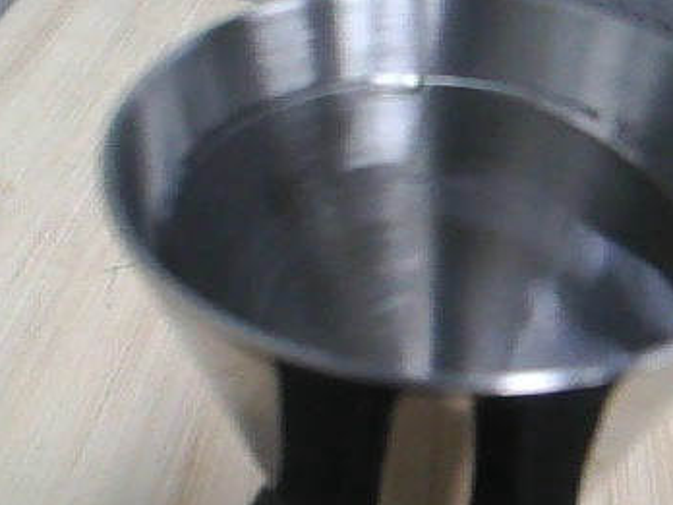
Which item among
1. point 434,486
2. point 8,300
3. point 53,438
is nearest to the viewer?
point 434,486

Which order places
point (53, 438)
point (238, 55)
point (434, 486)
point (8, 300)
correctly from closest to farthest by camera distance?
point (434, 486) → point (238, 55) → point (53, 438) → point (8, 300)

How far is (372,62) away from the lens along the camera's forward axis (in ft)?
0.332

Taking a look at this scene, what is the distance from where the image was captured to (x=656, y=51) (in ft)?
0.299

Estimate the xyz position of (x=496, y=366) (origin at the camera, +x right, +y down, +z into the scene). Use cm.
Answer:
(1.7, 1.2, 10.0)

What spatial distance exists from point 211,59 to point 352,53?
0.054ft

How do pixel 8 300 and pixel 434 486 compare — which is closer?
pixel 434 486

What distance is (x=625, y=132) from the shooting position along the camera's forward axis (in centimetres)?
9.5

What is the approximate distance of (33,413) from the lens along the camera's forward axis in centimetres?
18.4

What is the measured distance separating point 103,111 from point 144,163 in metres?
0.185

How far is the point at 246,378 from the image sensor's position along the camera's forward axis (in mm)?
63

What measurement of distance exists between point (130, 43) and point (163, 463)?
0.492 ft

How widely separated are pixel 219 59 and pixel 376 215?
0.079 feet

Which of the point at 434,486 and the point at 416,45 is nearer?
the point at 434,486

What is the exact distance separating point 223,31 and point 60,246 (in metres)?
0.139

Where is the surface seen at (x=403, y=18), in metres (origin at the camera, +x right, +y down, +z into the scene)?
(0.007, -0.025, 0.099)

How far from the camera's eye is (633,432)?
6.7 cm

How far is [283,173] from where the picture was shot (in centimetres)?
10.0

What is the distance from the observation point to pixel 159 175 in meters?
0.086

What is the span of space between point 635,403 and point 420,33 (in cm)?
5.3

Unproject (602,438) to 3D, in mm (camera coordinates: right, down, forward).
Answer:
(18, 13, 64)

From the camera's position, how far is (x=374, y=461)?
0.064m

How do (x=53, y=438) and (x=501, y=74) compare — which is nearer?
(x=501, y=74)
